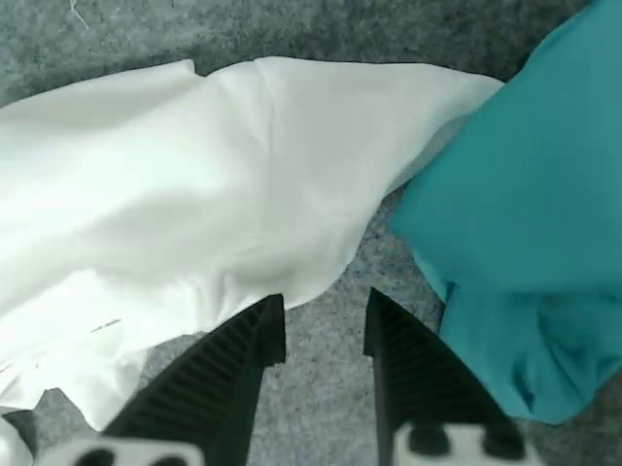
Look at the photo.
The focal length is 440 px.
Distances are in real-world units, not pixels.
[INFO] line length the point at (x=195, y=406) to the point at (x=459, y=68): 14cm
[INFO] distance camera to the point at (x=332, y=28): 15cm
[INFO] point-to-point distance the point at (x=332, y=28)–the point at (x=390, y=91): 3cm
[INFO] lens-to-point at (x=459, y=68) distance: 16cm
[INFO] range the point at (x=364, y=206) to the point at (x=549, y=36): 9cm
[INFO] deeper object, the point at (x=409, y=95) vs the point at (x=195, y=406): The point at (x=409, y=95)
[INFO] the point at (x=549, y=36) depth (from camera): 15cm
[INFO] the point at (x=364, y=206) camera distance: 15cm
